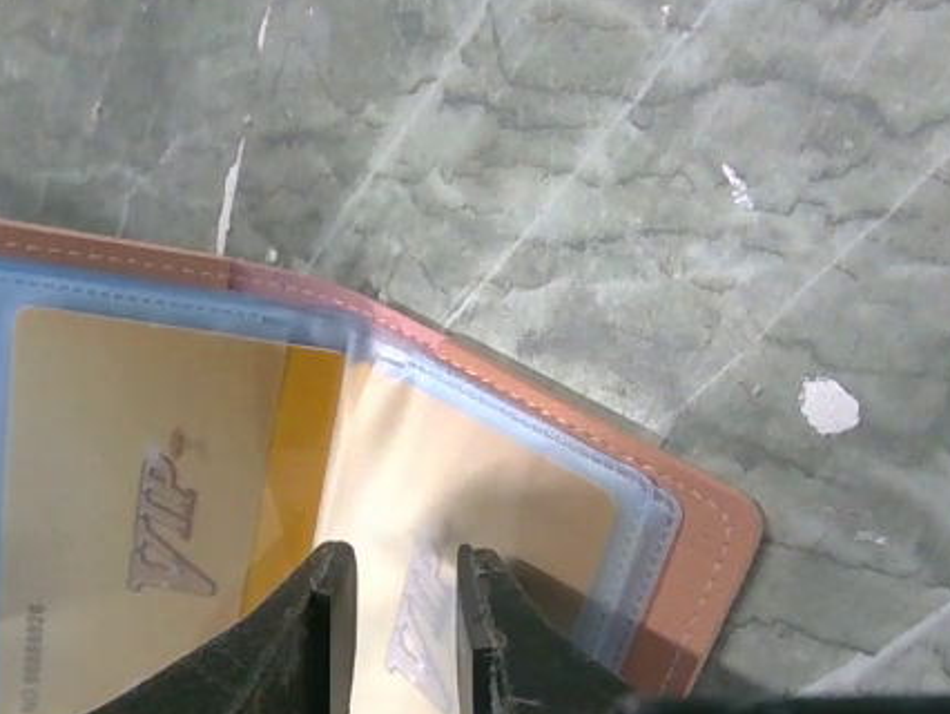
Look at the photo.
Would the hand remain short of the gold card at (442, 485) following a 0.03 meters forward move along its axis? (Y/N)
N.
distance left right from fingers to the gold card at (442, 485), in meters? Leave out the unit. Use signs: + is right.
0.005
